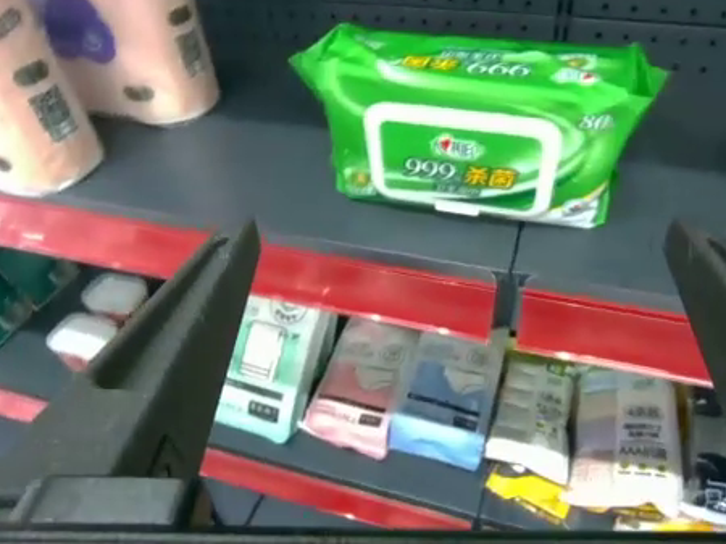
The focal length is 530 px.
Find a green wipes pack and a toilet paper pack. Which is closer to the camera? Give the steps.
Green wipes pack: at (481, 125), depth ~ 30.3 cm
Toilet paper pack: at (446, 401), depth ~ 66.7 cm
Compare the depths: 30.3 < 66.7
Closer to the camera: green wipes pack
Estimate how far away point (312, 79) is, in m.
0.319
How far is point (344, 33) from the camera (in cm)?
32.9
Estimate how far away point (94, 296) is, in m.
0.789
